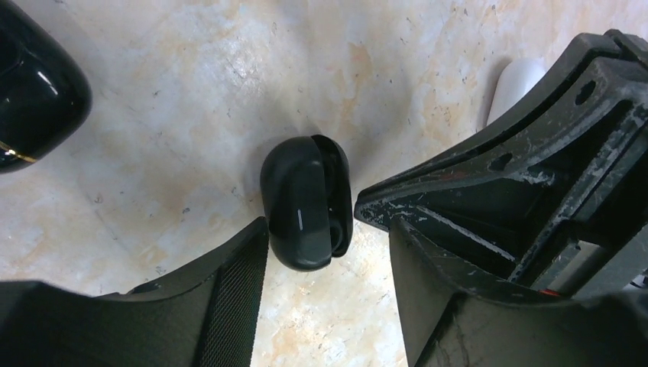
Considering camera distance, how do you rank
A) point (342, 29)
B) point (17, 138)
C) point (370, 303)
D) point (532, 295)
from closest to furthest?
1. point (532, 295)
2. point (17, 138)
3. point (342, 29)
4. point (370, 303)

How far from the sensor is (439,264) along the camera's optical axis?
9.3 centimetres

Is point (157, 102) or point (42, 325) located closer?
point (42, 325)

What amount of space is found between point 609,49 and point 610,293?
0.084m

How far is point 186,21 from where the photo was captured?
0.125 meters

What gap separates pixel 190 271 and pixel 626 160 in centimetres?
13.0

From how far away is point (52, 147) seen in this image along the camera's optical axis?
0.333 ft

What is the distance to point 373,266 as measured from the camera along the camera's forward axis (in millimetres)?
218

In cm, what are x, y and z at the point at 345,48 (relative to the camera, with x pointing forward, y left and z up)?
(16.6, -0.8, 6.8)

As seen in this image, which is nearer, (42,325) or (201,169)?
(42,325)

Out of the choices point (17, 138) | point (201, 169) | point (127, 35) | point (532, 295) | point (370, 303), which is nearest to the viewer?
point (532, 295)

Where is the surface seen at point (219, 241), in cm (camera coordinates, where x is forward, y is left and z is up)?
(15.5, 5.1, -2.7)

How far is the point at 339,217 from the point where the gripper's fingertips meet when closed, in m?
0.011

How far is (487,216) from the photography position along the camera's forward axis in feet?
0.464

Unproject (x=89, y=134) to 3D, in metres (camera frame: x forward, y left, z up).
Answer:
(0.117, 0.086, 0.018)

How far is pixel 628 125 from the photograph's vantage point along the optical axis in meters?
0.093

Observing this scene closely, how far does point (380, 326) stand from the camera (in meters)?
0.238

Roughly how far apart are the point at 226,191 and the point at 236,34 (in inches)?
2.67

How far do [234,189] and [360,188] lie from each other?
7.5 centimetres

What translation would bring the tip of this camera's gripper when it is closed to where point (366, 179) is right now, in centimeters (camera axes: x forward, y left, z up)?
(4.6, -2.2, 2.2)

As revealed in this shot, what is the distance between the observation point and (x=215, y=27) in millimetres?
131

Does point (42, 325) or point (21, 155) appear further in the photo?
point (21, 155)

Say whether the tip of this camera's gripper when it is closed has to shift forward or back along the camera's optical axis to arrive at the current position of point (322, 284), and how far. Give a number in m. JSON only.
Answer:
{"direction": "forward", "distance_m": 0.048}

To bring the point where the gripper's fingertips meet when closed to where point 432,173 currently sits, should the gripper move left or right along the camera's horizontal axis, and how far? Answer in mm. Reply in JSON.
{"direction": "right", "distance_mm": 46}

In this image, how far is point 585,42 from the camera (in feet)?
0.377

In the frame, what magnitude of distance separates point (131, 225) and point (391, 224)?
0.109 meters

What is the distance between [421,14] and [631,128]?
0.129m
